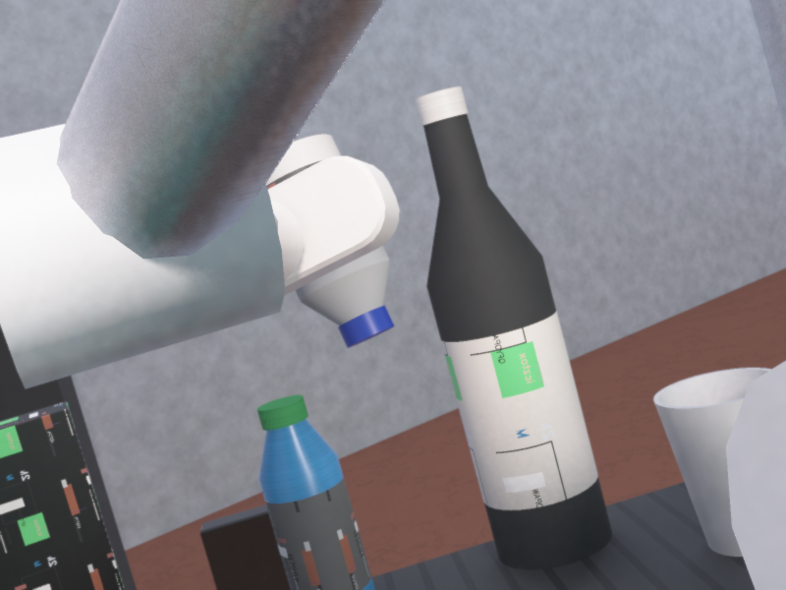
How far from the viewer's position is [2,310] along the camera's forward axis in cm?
29.2

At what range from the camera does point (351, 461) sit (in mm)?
3373

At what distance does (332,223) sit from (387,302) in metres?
3.130

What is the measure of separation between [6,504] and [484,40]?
11.666 ft

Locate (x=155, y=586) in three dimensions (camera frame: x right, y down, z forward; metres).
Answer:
(-0.640, 0.785, 2.640)

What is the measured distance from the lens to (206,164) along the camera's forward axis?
27.9 centimetres

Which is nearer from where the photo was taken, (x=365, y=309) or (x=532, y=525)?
(x=365, y=309)

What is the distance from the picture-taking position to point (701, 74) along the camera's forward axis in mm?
4534

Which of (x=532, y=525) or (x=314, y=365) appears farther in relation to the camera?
(x=314, y=365)

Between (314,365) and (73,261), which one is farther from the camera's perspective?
(314,365)

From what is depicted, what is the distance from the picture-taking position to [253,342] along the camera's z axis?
10.848ft

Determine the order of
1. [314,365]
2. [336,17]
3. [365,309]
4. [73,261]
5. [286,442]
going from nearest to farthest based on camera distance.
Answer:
[336,17] < [73,261] < [365,309] < [286,442] < [314,365]

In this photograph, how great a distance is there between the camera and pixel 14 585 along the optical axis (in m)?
0.565

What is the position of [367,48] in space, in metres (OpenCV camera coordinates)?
(-0.092, -0.905, 3.599)

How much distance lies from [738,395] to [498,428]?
146 mm

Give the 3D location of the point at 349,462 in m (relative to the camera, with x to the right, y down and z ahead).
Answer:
(-0.150, 0.576, 3.367)

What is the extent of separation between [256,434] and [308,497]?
2.750 meters

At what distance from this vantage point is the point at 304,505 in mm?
598

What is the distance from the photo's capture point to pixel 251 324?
330.4cm

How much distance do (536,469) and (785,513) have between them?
1.392ft

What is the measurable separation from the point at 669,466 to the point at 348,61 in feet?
6.151

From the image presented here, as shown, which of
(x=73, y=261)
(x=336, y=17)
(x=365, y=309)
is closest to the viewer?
(x=336, y=17)

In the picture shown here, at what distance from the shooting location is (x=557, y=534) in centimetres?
60.3
